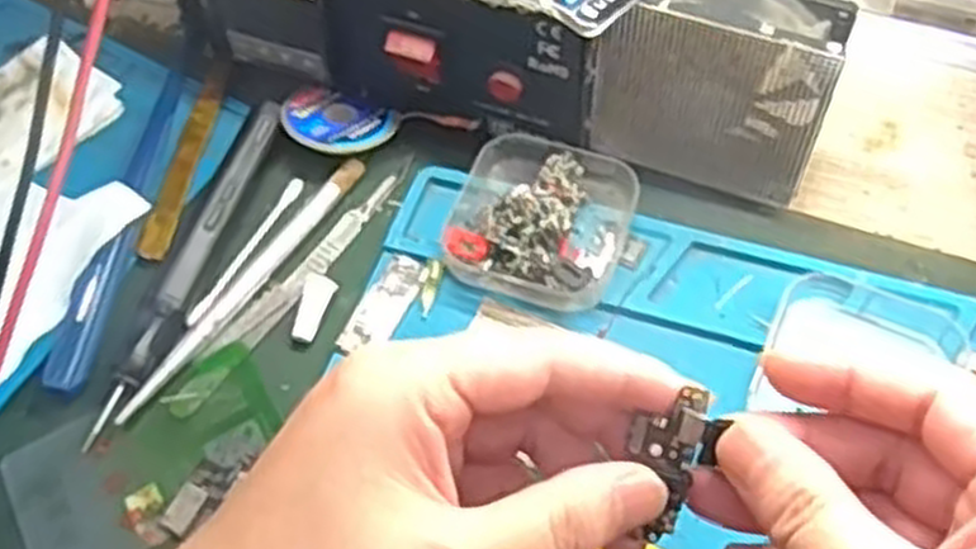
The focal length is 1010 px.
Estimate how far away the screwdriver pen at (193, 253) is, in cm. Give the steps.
Edge pixels: (270, 101), (98, 438)
Real span across the view ~ 13.8 cm
Span in pixels = sqrt((270 - 98)**2 + (438 - 101)**2) = 378 px
Depth = focal length * real span / span in pixels = 1010 * 13.8 / 378 = 36.9 cm
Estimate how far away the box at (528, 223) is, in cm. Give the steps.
Edge pixels: (458, 194), (625, 247)
Real span across the view ~ 6.4 cm
Span in pixels = sqrt((625 - 458)**2 + (247 - 194)**2) = 175 px
Depth = focal length * real span / span in pixels = 1010 * 6.4 / 175 = 36.9 cm
